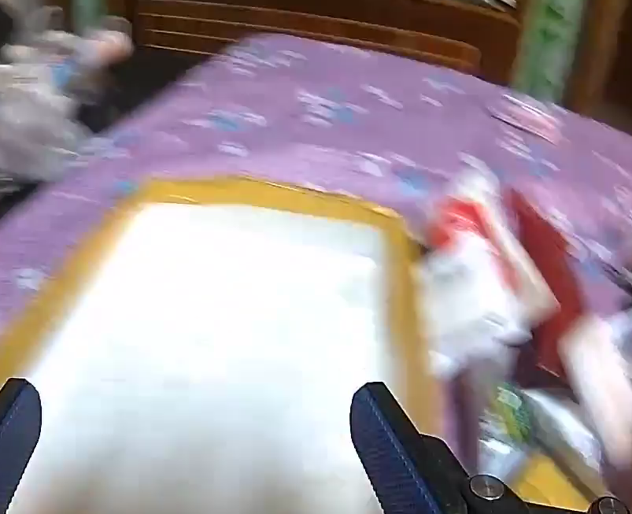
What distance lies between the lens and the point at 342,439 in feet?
0.75

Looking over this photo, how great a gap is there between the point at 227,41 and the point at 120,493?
127.6 cm

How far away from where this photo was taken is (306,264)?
0.33m

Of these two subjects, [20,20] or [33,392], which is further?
[20,20]

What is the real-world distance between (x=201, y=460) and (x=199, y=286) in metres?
0.12

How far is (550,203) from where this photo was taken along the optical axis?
0.50 m

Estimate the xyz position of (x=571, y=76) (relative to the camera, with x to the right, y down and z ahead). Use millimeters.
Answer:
(816, -533, 1267)

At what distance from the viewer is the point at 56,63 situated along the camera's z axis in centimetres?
96.9

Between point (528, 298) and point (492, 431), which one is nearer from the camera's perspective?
point (492, 431)

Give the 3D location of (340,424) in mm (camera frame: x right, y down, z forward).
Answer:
(15, 84, 237)

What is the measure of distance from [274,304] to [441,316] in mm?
102

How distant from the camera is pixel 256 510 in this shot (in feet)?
0.63

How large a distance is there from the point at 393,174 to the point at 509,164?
0.21 m

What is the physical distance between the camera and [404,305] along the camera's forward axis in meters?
0.29

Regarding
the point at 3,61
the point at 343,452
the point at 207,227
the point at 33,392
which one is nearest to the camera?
the point at 33,392

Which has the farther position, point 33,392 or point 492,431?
point 492,431

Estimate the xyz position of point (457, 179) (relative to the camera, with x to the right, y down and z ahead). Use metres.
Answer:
(0.151, -0.079, 0.491)

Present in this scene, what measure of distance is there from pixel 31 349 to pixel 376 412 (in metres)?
0.20

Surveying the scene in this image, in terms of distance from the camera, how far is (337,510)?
19.7 centimetres

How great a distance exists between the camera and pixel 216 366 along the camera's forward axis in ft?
0.82

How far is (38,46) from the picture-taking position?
3.261ft

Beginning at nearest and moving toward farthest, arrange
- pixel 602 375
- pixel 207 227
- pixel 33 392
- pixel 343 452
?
pixel 33 392, pixel 343 452, pixel 602 375, pixel 207 227

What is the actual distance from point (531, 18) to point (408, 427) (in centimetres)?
149.6
